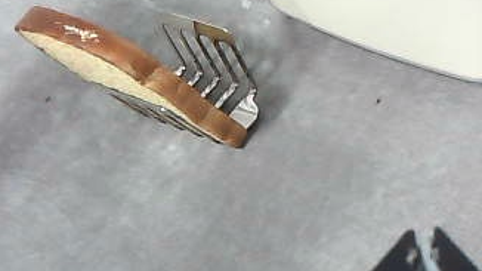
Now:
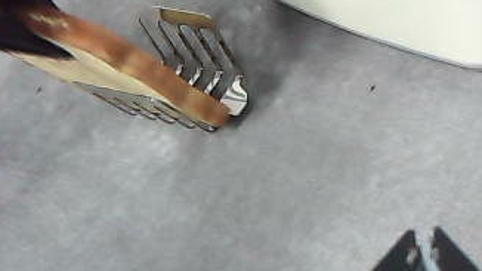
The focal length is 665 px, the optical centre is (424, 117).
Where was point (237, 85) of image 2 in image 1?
[250, 97]
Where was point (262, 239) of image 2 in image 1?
[268, 248]
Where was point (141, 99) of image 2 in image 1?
[155, 108]
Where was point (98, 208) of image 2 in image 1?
[105, 216]
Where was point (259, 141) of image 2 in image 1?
[266, 152]
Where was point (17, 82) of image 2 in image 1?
[25, 92]
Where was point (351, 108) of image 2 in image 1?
[357, 121]
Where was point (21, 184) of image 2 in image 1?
[28, 192]
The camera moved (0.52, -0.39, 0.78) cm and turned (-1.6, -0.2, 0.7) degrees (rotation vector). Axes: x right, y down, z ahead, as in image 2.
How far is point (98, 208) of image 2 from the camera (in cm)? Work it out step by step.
Match in image 1: (105, 216)
Lens distortion: small
Corrected for the turn = (105, 216) rotated by (1.6, 0.2, -0.7) degrees = (110, 201)
Parallax in x = 110 - 98 = 12 px
Pixels from centre = 110 - 424 = -314 px
Depth = (focal length * move right - pixels from centre * move ahead) / parallax = (665 * 0.52 - (-314) * 0.78) / 12 = (345.8 - (-244.92)) / 12 = 590.72 / 12 = 49.2 cm
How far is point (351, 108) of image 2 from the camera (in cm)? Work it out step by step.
Match in image 1: (357, 121)
Lens distortion: small
Corrected for the turn = (357, 121) rotated by (1.6, 0.2, -0.7) degrees = (359, 103)
Parallax in x = 359 - 351 = 8 px, too small to triangulate
Estimated depth ≈ 47.9 cm
